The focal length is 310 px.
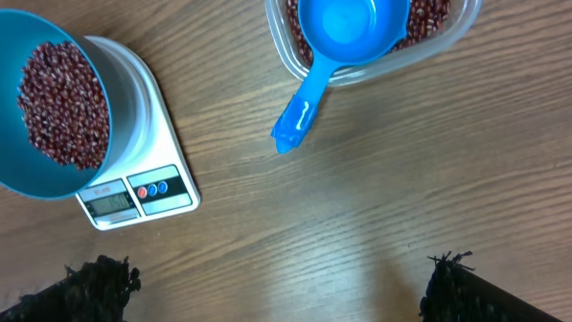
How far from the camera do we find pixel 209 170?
14.64 inches

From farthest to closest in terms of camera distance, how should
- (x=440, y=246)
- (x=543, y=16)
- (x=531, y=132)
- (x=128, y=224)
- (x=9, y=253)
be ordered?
(x=9, y=253), (x=128, y=224), (x=440, y=246), (x=531, y=132), (x=543, y=16)

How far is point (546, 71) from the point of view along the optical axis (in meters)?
0.302

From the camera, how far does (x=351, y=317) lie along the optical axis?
0.395 m

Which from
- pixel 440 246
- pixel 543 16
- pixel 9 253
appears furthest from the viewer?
pixel 9 253

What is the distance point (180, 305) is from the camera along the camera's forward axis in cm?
42.6

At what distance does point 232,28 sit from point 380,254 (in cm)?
30.7

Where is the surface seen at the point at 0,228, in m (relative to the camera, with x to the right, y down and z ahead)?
(-0.410, 0.097, 0.434)

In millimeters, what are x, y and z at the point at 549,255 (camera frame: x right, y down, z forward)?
(291, 104, 344)

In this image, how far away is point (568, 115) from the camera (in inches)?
12.15

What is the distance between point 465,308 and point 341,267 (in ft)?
1.039

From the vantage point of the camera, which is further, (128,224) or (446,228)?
(128,224)

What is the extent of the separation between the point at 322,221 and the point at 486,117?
206 mm

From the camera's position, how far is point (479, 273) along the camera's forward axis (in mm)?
359

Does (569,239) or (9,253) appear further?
(9,253)

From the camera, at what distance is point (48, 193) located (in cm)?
29.9

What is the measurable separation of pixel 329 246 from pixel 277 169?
4.48 inches

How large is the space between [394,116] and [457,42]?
91 mm

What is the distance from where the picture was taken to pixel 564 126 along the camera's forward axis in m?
0.311

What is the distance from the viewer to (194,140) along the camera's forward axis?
36.5 cm

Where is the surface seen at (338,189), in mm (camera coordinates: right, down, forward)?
(60, 32, 358)

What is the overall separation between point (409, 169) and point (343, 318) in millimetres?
211
